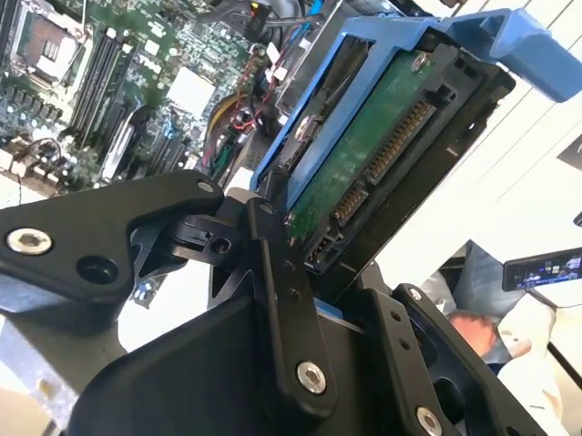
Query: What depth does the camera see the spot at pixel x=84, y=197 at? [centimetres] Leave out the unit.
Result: 8.0
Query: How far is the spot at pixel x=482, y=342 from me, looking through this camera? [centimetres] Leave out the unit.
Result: 92.1
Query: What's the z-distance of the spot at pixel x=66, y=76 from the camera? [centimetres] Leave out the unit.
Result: 43.9
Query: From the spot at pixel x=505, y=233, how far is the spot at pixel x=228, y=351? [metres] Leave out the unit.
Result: 0.774
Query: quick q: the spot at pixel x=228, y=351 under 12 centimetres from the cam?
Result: Yes.
